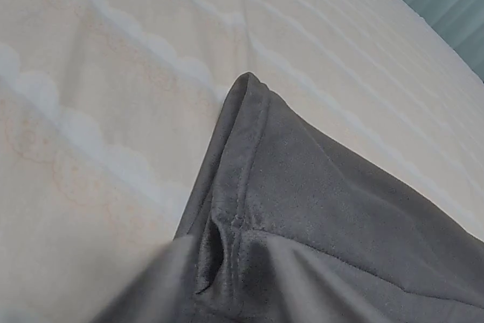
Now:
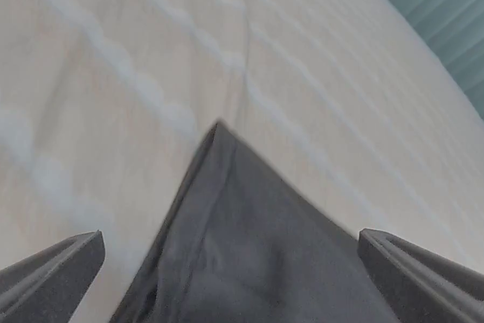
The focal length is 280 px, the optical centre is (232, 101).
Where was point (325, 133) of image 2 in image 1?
[330, 80]
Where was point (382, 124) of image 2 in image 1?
[381, 73]
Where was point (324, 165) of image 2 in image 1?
[335, 108]
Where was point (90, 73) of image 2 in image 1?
[103, 37]
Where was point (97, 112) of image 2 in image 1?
[116, 70]
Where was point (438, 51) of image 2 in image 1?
[422, 11]
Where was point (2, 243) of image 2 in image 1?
[38, 201]
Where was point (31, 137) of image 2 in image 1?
[55, 97]
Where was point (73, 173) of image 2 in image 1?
[102, 125]
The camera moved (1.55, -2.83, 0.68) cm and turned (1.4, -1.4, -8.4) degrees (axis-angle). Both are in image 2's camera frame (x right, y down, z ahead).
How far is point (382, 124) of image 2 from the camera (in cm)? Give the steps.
Match in image 1: (381, 73)
Lens distortion: too large to triangulate
Estimated depth ≈ 32.7 cm
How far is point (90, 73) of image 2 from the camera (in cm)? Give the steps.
Match in image 1: (103, 37)
Lens distortion: too large to triangulate
Estimated depth ≈ 15.2 cm
